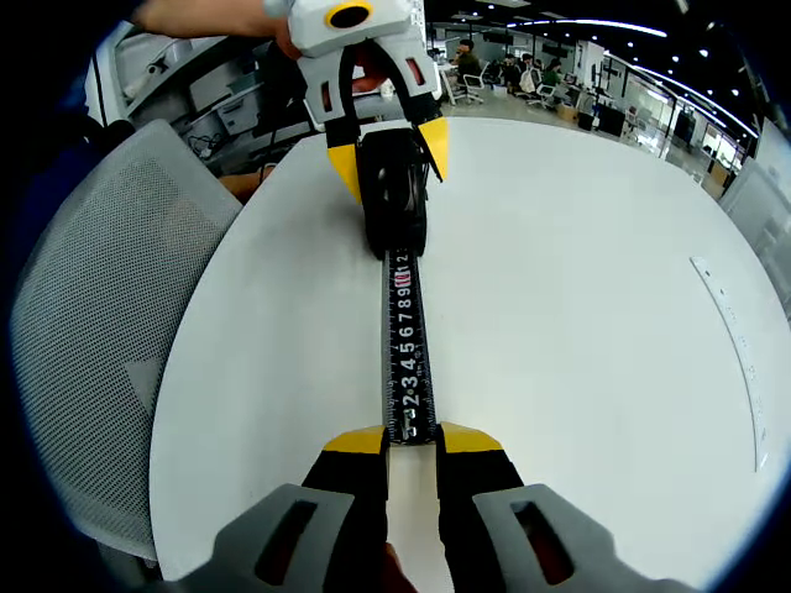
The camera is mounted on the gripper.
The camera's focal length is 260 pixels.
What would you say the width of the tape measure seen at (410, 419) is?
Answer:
~0.023 metres
